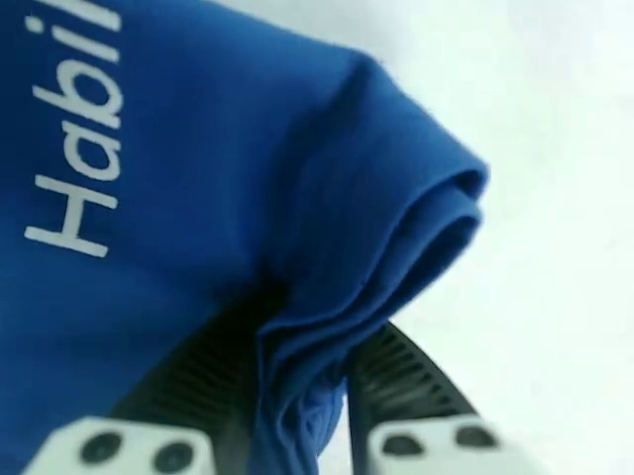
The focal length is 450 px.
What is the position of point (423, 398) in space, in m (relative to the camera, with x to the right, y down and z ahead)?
(0.019, 0.031, 0.088)

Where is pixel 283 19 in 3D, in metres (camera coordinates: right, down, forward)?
(-0.009, -0.045, 0.093)

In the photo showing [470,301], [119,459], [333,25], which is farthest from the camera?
[470,301]

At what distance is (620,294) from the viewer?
4.59 inches

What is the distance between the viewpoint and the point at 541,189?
0.346ft

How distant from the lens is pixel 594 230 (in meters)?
0.109

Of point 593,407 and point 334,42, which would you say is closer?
point 334,42

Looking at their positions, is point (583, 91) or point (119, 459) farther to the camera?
point (583, 91)

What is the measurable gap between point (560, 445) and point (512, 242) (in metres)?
0.071

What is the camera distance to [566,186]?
0.105 metres

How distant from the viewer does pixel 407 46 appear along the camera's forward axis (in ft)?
0.308

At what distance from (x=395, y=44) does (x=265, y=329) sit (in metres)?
0.070

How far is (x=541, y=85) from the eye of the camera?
0.094 metres

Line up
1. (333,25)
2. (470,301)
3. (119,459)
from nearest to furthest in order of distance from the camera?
(119,459), (333,25), (470,301)

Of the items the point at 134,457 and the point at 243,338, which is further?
the point at 243,338

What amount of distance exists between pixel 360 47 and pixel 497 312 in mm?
76

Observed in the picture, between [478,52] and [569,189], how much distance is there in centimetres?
3.9

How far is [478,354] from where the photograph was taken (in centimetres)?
12.3

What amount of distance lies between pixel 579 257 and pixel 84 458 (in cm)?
11.4

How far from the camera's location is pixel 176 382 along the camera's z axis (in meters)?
0.090

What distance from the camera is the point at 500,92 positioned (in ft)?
0.317

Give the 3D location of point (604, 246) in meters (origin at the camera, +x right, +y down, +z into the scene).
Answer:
(0.069, 0.002, 0.111)

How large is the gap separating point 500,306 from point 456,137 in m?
0.048
